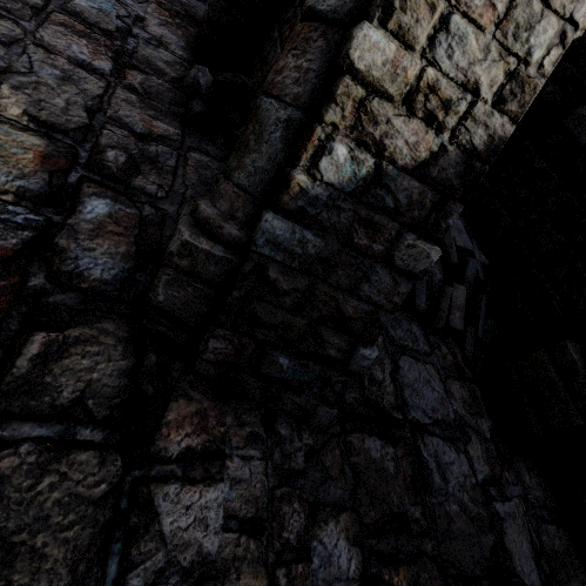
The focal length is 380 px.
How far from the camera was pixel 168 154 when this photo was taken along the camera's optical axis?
416 cm

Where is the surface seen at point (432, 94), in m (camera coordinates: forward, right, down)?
(2.43, 0.93, -1.33)

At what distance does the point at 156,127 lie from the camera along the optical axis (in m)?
4.28

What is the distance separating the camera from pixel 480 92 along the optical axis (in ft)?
8.12

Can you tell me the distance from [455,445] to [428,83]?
3.93 meters

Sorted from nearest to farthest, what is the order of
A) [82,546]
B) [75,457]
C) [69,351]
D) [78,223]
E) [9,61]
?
1. [82,546]
2. [75,457]
3. [69,351]
4. [78,223]
5. [9,61]

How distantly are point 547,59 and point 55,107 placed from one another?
426cm

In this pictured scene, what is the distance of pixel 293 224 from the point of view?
2627 mm

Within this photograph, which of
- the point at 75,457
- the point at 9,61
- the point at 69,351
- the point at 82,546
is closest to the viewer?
the point at 82,546

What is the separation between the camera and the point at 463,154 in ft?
8.66

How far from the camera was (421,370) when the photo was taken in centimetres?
492

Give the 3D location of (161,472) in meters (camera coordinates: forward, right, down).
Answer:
(2.58, -0.87, 1.17)

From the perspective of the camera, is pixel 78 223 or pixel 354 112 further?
pixel 78 223

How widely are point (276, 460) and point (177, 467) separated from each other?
0.81 m

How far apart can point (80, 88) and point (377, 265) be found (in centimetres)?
374

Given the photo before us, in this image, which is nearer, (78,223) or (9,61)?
(78,223)

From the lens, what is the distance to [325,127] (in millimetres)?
2397

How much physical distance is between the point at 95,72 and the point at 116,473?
429cm

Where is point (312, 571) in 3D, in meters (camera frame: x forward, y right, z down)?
(2.87, 0.14, 1.95)

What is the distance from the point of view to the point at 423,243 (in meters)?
2.84

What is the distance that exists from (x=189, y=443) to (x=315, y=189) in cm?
201

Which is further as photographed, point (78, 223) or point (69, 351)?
point (78, 223)

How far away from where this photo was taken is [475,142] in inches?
103
